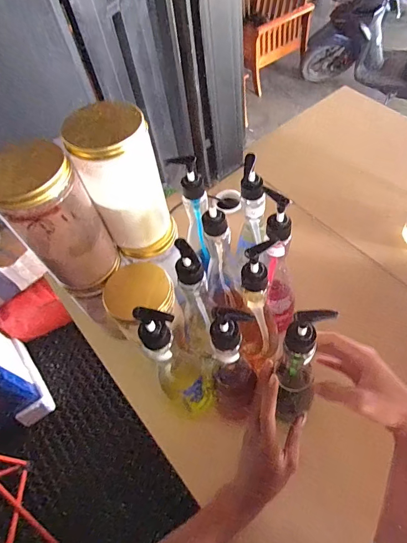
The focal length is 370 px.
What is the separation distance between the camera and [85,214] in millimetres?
443

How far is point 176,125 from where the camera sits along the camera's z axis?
0.69 m

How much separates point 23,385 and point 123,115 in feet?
4.41

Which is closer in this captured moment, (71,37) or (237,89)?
(237,89)

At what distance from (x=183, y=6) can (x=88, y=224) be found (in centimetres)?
34.5

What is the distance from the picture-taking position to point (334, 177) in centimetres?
79.6

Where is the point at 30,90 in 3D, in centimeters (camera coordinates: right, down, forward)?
(-64.7, -68.6, 147.3)

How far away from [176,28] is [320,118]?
48.5cm

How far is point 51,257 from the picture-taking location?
449 mm

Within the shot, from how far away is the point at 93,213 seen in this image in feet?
1.49

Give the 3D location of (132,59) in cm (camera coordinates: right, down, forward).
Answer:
(-29.5, -91.0, 162.3)

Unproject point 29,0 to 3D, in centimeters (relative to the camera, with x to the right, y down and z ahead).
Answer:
(-53.4, -84.4, 120.7)

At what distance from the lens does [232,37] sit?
2.031ft

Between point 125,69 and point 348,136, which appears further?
point 125,69

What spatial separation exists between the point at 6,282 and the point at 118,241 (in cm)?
122.7

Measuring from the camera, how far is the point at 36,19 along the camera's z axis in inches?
49.75

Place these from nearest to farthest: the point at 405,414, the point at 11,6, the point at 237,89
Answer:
the point at 405,414 < the point at 237,89 < the point at 11,6

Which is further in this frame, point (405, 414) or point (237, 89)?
point (237, 89)

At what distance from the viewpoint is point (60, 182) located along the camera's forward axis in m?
0.39

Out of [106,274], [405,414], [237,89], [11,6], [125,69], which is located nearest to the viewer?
[405,414]

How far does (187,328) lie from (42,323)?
1.45m

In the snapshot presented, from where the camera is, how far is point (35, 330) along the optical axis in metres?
1.77

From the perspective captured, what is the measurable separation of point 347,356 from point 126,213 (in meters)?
0.32
